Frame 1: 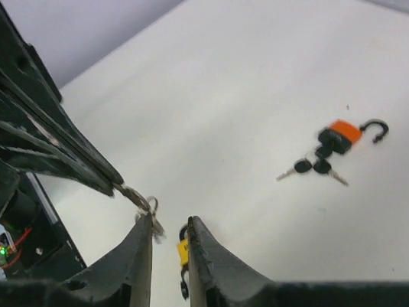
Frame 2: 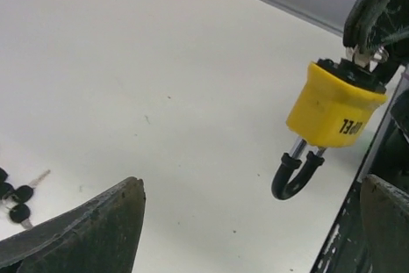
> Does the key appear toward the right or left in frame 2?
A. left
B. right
A. left
